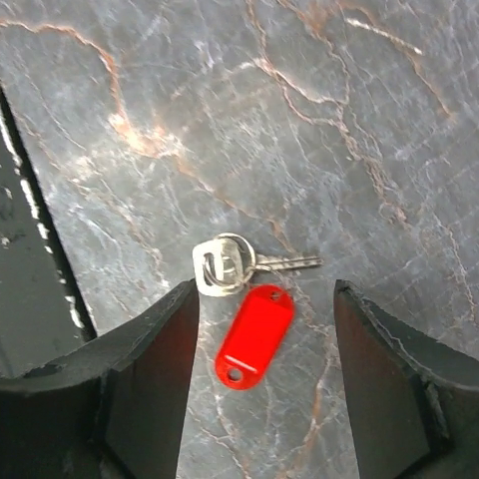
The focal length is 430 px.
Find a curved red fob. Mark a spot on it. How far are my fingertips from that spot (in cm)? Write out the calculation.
Where the fingertips would meet: at (265, 289), depth: about 15.0 cm
Curved red fob: at (255, 333), depth: about 17.8 cm
Ahead = object depth - fingertip depth = 17.8 - 15.0 = 2.8 cm
Right of the fingertips: about -0.4 cm
Down from the fingertips: about 2.2 cm
Distance = sqrt(ahead^2 + right^2 + down^2) = sqrt(2.8^2 + (-0.4)^2 + 2.2^2) = 3.6 cm
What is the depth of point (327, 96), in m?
0.18
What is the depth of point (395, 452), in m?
0.08
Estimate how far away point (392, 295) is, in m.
0.18
